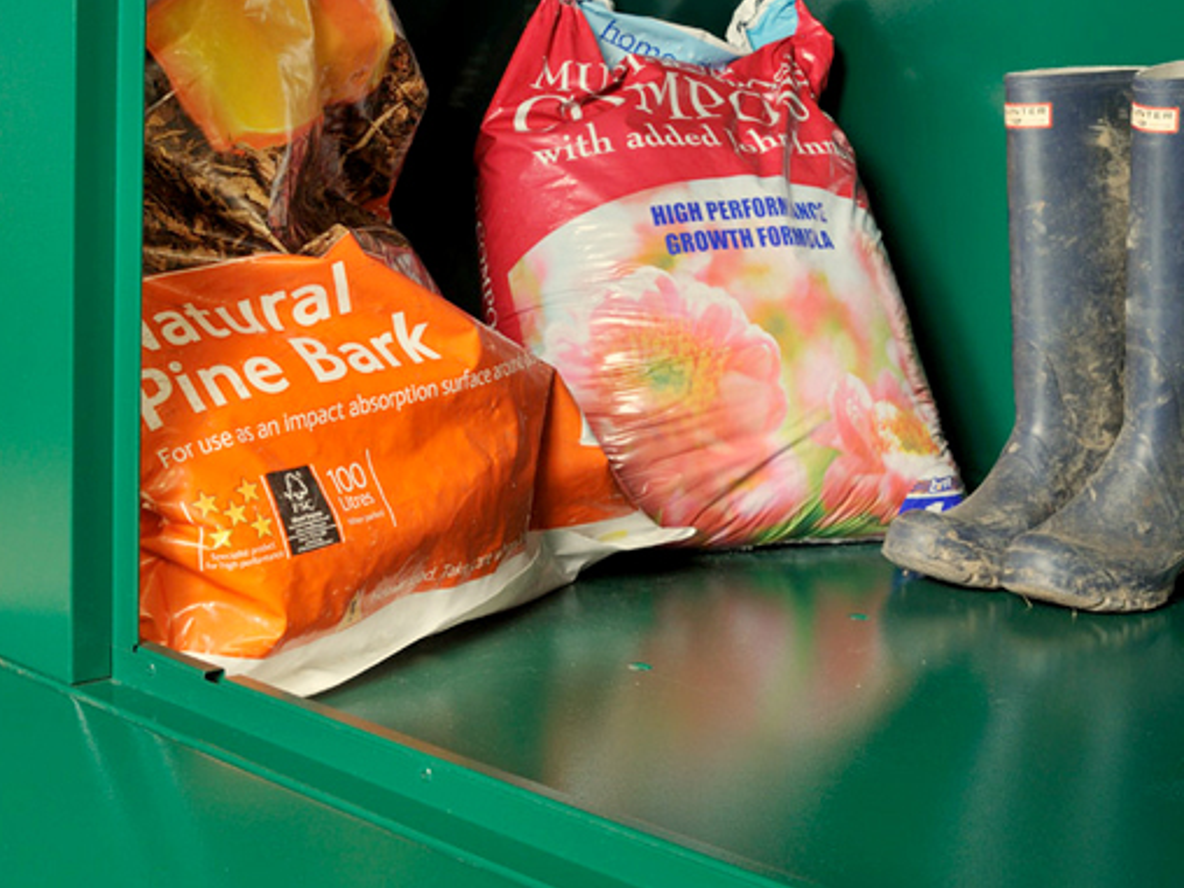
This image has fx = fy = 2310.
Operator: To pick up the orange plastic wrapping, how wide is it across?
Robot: About 0.40 m.
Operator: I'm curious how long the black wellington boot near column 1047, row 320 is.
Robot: About 0.44 m.
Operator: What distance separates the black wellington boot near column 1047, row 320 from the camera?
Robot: About 1.93 m.
